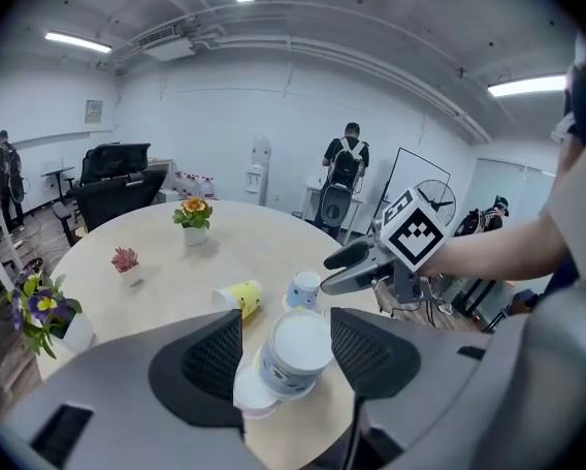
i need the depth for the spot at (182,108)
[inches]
around 81.4 inches
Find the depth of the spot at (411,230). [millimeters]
around 159 millimeters
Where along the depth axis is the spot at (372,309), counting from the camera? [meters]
around 0.355 meters
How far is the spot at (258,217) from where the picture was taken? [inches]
around 28.3 inches
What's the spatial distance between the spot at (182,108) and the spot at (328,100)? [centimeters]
around 268.3 centimeters
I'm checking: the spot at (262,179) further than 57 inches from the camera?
yep
